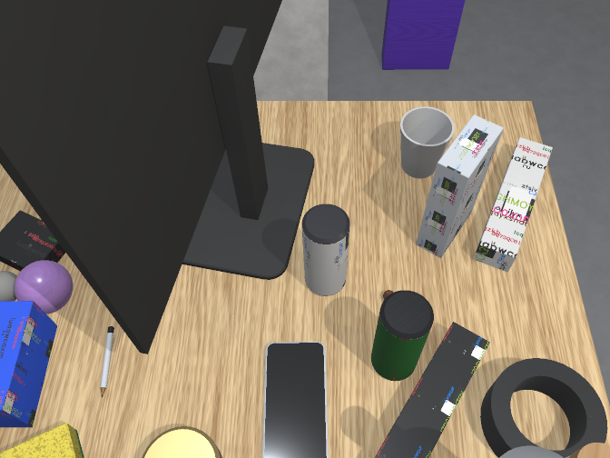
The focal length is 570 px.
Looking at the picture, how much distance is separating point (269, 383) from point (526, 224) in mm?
379

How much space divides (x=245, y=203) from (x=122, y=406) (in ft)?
0.947

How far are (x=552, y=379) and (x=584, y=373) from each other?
0.242 feet

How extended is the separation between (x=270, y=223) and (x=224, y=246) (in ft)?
0.228

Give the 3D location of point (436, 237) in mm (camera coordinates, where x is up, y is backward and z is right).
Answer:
(-11, -725, 165)

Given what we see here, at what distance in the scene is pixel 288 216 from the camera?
78.3 cm

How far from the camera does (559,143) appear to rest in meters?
1.941

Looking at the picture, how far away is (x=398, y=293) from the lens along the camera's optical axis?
0.579 meters

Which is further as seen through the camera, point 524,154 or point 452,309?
point 524,154

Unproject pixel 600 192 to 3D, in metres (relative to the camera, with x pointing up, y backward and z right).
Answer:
(0.116, -1.828, 0.934)

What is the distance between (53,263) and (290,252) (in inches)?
11.60

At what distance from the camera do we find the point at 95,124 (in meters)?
0.377

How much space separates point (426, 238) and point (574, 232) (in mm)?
1207

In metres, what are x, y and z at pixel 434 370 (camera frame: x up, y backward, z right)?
(-0.156, -0.636, 0.143)

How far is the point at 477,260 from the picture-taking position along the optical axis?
0.748m

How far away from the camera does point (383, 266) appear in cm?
74.9

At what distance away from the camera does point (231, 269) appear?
2.431 ft

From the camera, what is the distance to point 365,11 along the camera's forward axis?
7.698ft

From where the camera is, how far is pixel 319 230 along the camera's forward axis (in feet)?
2.042
